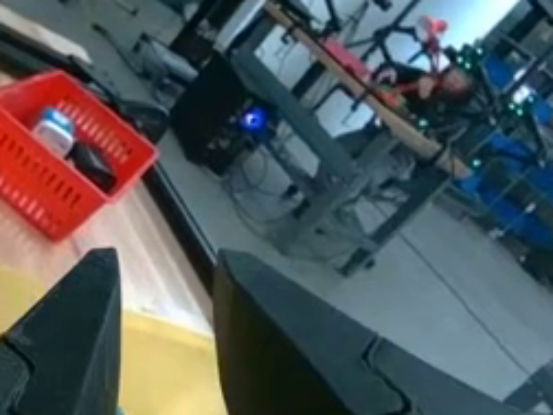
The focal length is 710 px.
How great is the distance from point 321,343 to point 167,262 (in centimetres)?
51.4

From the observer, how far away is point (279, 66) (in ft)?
13.458

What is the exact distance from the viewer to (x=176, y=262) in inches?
23.36

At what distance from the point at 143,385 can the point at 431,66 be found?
3.526 meters

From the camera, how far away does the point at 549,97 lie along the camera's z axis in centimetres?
506.8

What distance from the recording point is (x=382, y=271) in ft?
12.653

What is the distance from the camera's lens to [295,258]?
3489 millimetres

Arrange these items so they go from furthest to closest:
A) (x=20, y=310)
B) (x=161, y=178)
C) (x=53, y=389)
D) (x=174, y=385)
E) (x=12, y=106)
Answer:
(x=161, y=178) > (x=12, y=106) > (x=174, y=385) > (x=20, y=310) > (x=53, y=389)

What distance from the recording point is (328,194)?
3464 millimetres

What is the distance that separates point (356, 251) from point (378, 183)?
374mm

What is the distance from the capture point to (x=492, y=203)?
515.1cm

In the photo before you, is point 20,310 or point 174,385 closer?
point 20,310

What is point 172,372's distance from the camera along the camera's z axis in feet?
1.284

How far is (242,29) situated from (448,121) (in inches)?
51.70

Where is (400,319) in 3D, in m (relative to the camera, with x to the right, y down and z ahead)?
(0.535, 0.505, 3.506)

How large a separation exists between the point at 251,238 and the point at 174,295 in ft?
9.160

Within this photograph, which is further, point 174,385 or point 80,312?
point 174,385

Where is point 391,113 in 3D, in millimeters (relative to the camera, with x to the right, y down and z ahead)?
(485, -423, 3334)

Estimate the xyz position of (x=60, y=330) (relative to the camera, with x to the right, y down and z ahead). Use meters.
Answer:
(-0.023, 0.013, 0.074)

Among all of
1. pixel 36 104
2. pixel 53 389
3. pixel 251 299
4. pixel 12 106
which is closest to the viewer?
pixel 53 389

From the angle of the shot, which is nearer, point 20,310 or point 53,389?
point 53,389

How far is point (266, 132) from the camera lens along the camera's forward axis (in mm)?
3673

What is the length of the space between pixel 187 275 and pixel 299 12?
3.557m
